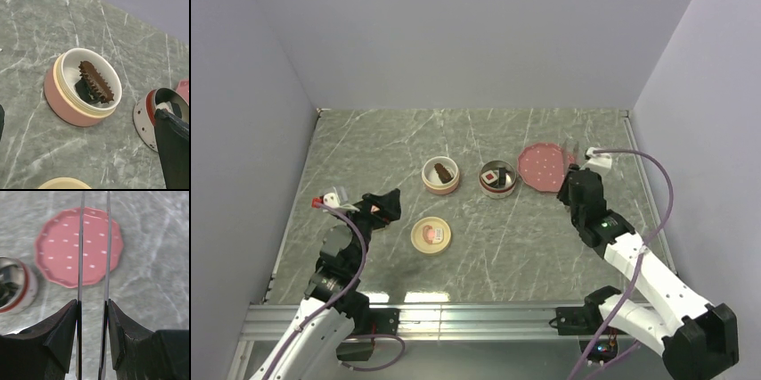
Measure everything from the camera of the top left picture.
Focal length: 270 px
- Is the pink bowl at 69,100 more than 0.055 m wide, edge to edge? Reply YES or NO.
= YES.
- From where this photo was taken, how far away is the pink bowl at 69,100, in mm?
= 362
